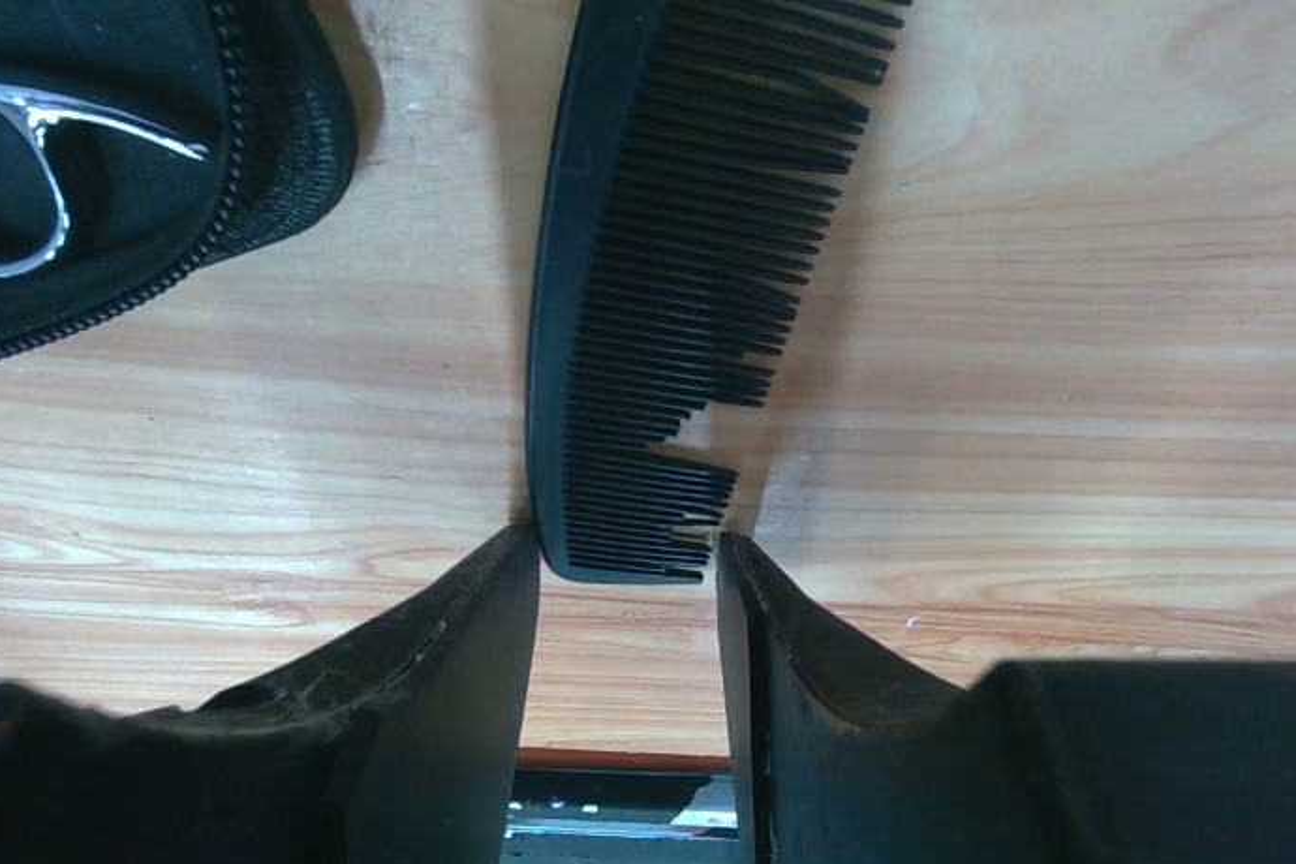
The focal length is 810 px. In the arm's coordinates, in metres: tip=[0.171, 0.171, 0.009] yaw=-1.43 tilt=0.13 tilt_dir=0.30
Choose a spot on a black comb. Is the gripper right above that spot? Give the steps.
Black comb: pixel (712, 126)
Spot straight below the gripper: (624, 543)
Error right in the picture ≈ 0.014 m
Error up in the picture ≈ 0.078 m
Picture right, in the arm's axes = (cos(yaw), sin(yaw)) = (cos(-1.43), sin(-1.43)) = (0.140, -0.990)
Picture up, in the arm's axes = (-sin(yaw), cos(yaw)) = (0.990, 0.140)
Move = error right * picture right + error up * picture up = 0.014 * (0.140, -0.990) + 0.078 * (0.990, 0.140) = (0.079, -0.003) m
New position = tip + move = (0.171, 0.171) + (0.079, -0.003) = (0.250, 0.168) m
Distance to move = sqrt(0.079^2 + (-0.003)^2) = 0.079 m
Lined up (within 0.02 m)? 0.079 >= 0.02, so no
